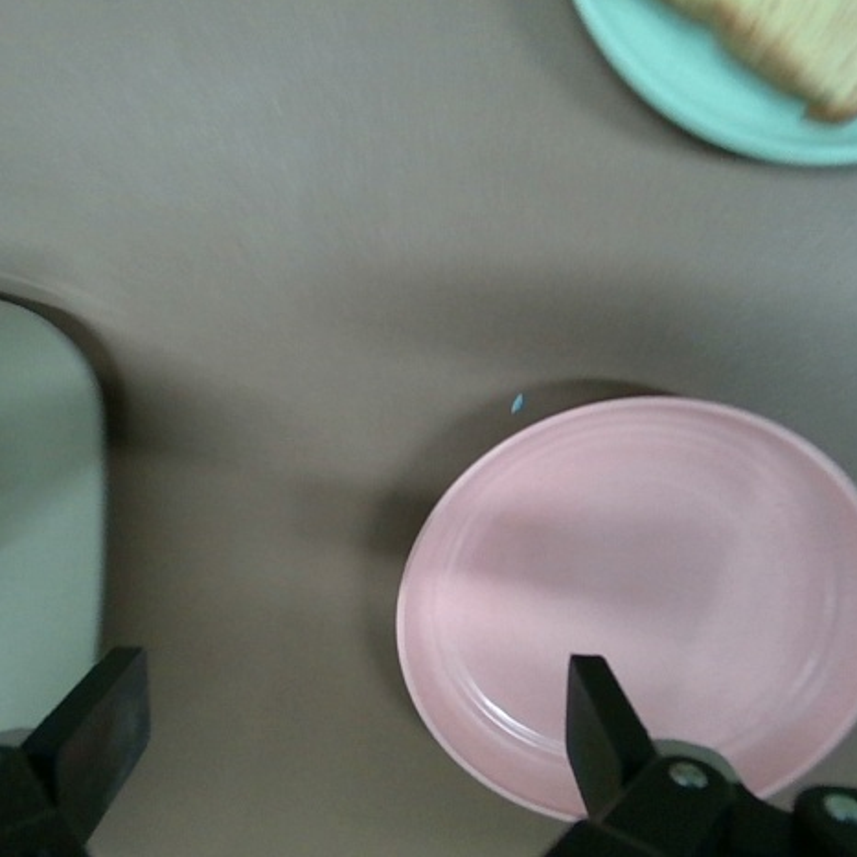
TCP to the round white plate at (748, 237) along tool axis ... not in frame
